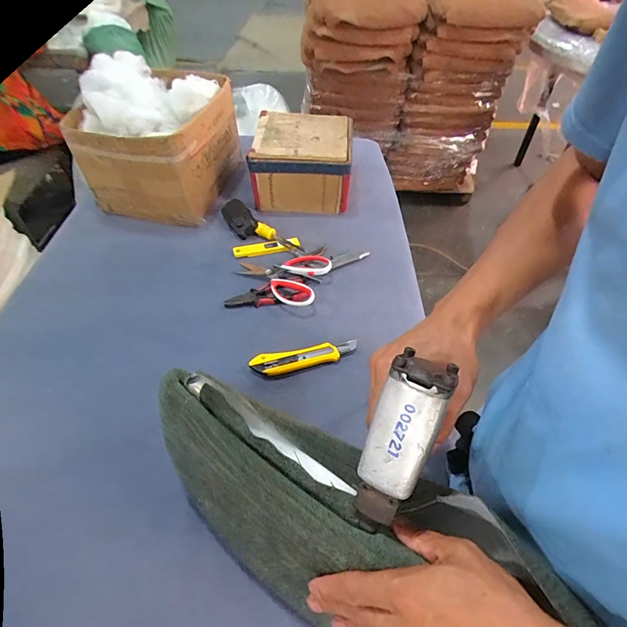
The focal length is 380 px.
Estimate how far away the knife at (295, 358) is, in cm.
59.7
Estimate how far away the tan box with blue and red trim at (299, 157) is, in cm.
87.4
